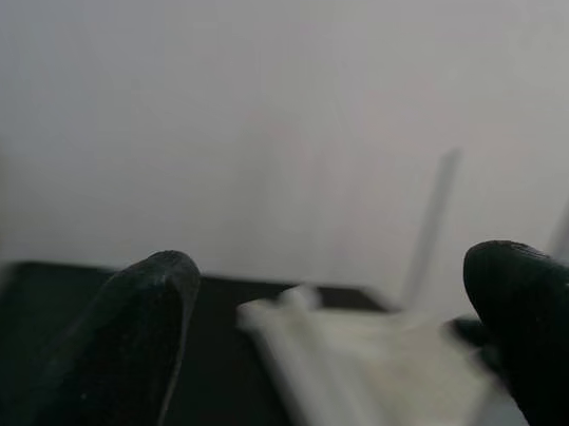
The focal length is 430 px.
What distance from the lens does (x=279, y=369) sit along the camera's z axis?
1.731 feet

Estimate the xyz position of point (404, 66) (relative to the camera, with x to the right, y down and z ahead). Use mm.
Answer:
(229, -280, 800)

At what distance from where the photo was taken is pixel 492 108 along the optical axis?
85.1 centimetres

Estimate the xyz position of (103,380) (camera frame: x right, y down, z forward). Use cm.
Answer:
(-2.6, 2.5, 6.3)

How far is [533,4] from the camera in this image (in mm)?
811

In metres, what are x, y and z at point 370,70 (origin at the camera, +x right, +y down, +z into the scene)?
(0.160, -0.270, 0.793)

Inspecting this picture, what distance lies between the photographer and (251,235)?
2.693ft

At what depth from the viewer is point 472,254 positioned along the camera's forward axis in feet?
0.323

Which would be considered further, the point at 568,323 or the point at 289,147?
the point at 289,147

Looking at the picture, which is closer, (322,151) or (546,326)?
(546,326)

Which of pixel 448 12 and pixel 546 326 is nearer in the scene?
pixel 546 326

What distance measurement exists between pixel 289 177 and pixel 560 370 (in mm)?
749

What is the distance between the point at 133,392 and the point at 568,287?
0.241ft

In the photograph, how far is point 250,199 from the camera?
2.643 feet

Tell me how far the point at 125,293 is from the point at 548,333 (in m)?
0.072

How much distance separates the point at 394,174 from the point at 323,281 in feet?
0.854

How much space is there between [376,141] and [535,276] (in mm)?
776

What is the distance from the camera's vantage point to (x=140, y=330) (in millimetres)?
71

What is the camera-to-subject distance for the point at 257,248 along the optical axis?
2.717ft

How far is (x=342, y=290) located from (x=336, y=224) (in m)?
0.146

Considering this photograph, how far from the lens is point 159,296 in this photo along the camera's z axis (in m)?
0.077
